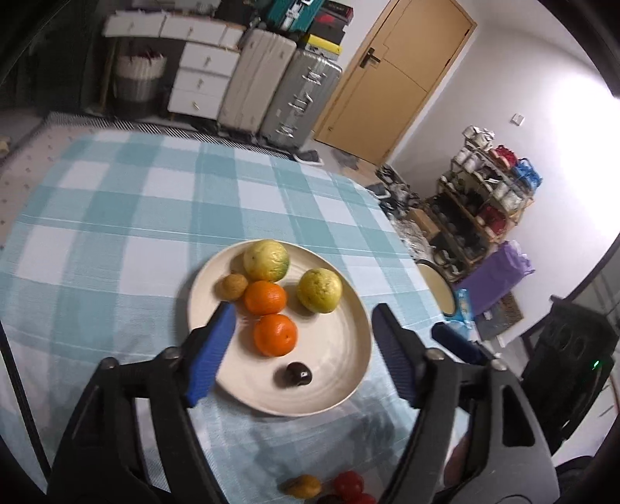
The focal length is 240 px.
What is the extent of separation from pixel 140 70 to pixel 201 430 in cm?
167.0

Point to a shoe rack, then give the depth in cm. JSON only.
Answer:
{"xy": [484, 202], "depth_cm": 129.0}

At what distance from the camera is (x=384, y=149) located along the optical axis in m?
2.371

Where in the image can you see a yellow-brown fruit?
[301, 485]

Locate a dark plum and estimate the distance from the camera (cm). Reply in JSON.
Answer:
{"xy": [298, 375], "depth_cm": 19.0}

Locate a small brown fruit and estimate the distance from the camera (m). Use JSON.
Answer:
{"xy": [231, 287], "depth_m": 0.220}

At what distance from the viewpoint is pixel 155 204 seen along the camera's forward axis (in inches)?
10.69

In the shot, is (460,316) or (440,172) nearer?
(460,316)

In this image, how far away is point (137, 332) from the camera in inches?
6.60

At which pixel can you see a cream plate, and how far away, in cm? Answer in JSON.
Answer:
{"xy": [333, 357], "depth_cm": 24.2}

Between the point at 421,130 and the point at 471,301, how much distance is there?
1.792 metres

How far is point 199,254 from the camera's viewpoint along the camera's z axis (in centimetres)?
25.8

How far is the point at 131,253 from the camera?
0.213 m

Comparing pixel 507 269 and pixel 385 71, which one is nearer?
pixel 507 269

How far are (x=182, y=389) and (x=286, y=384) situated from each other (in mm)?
165

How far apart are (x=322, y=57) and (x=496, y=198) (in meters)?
1.441

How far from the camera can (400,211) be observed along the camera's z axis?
66.12 inches

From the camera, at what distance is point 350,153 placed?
7.691ft

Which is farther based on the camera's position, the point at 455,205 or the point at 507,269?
the point at 455,205

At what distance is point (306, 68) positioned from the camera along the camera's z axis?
1.189 m

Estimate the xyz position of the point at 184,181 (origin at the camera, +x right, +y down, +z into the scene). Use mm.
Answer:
(-184, -95, 326)

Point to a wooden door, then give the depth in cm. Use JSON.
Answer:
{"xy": [391, 78], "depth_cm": 173.1}

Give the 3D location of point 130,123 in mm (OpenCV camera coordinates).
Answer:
(-1130, -779, 1102)
